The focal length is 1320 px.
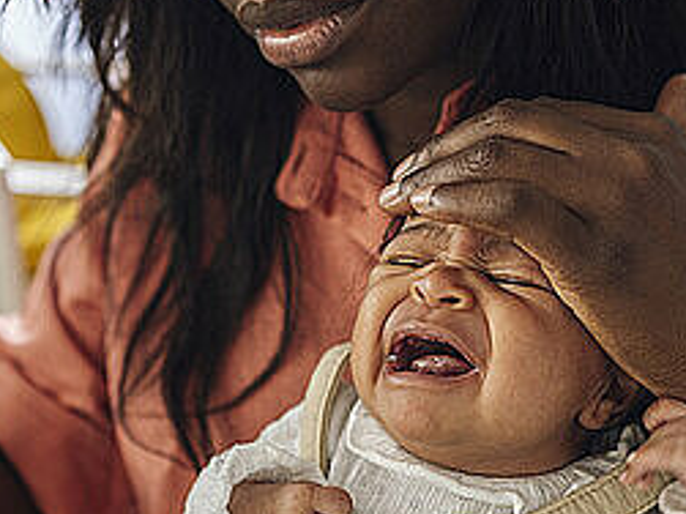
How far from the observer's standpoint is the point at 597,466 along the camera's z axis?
0.81 m

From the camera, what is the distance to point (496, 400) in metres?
0.77

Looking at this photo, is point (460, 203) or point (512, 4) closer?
point (460, 203)

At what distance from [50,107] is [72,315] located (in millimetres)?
2342

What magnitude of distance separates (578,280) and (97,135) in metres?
0.65

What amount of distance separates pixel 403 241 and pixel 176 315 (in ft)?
1.00

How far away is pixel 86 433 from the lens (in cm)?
113

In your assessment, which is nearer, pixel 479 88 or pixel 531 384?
pixel 531 384

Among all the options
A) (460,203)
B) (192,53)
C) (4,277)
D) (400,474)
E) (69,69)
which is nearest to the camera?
(460,203)

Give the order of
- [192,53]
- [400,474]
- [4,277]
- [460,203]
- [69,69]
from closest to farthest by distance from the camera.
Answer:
[460,203] → [400,474] → [192,53] → [69,69] → [4,277]

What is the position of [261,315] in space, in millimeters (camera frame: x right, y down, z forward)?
(-65, 47, 1049)

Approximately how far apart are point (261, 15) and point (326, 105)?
74 millimetres

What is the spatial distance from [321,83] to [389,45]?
0.05 metres

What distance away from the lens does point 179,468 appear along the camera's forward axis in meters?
1.06

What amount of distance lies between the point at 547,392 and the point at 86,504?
50 centimetres

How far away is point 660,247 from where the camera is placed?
68cm

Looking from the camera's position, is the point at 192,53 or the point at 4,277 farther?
the point at 4,277

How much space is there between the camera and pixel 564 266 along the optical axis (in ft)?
2.22

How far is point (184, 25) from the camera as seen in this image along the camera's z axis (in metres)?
1.04

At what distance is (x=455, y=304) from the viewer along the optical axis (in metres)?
0.78

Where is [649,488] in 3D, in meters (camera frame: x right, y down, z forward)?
(0.18, 0.13, 0.74)

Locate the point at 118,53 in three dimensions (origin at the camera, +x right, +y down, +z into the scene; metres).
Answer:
(-0.18, -0.17, 1.09)

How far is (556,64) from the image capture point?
88cm
